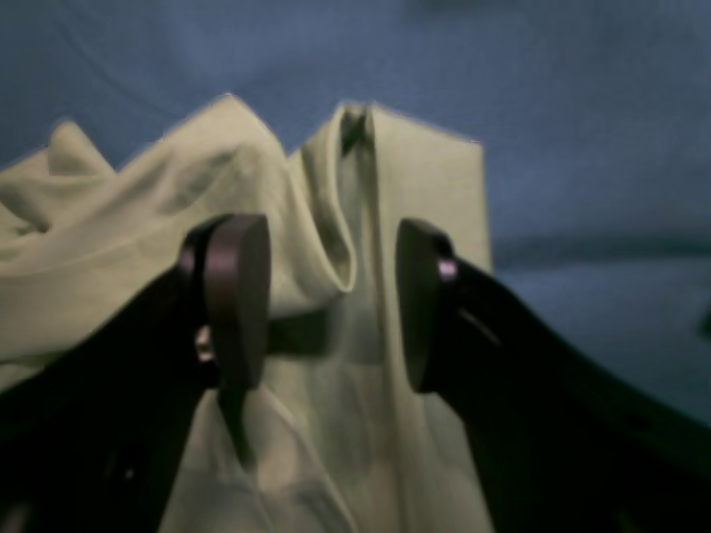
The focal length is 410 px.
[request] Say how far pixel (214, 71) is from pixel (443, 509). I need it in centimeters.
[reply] 20.5 centimeters.
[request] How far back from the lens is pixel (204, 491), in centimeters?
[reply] 15.8 centimeters.
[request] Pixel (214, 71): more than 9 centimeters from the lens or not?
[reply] Yes.
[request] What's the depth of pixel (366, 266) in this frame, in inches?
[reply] 5.9 inches.
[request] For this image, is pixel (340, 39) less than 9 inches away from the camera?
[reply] Yes.
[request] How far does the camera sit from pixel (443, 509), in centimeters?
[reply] 14.1 centimeters.
